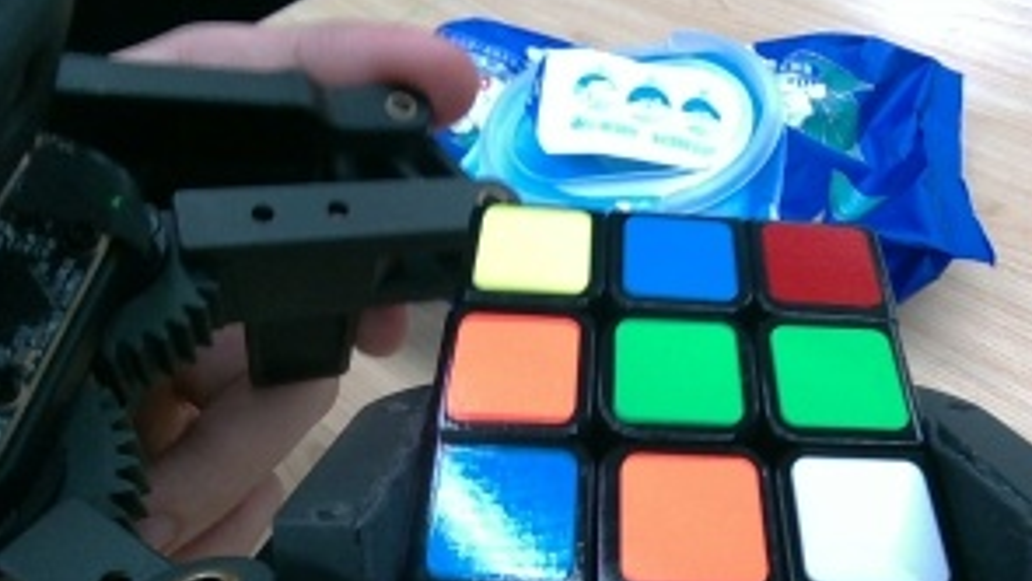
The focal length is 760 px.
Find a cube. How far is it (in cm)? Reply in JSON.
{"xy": [683, 376], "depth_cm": 8.0}
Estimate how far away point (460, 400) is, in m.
0.078
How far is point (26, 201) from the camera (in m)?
0.084
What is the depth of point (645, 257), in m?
0.088
